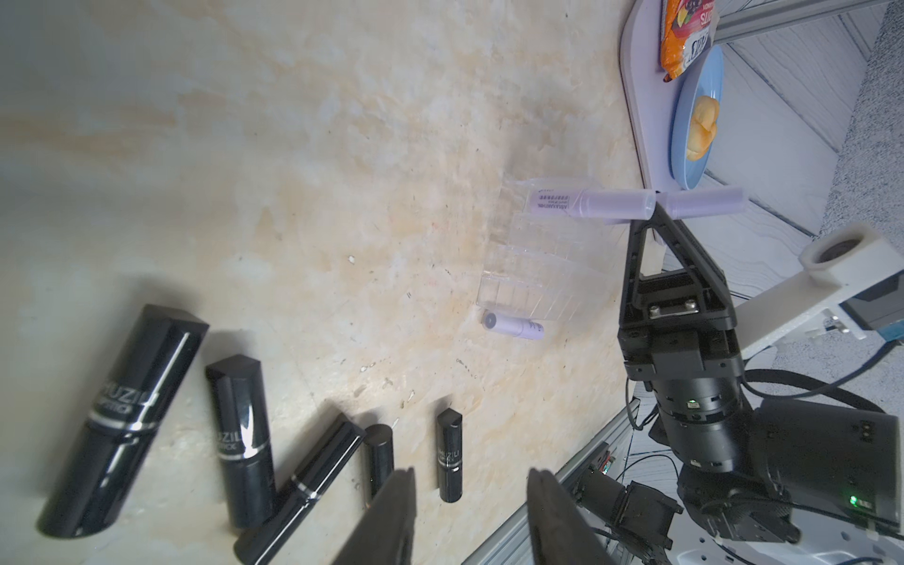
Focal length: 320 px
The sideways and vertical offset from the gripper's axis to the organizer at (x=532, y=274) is 6.8 centimetres to the right and 3.0 centimetres down.
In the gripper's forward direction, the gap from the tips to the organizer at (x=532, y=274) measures 22.0 centimetres.
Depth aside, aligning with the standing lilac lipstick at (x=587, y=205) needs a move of 7.9 centimetres to the right and 4.7 centimetres up.
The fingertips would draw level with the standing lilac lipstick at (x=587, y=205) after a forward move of 14.2 centimetres.
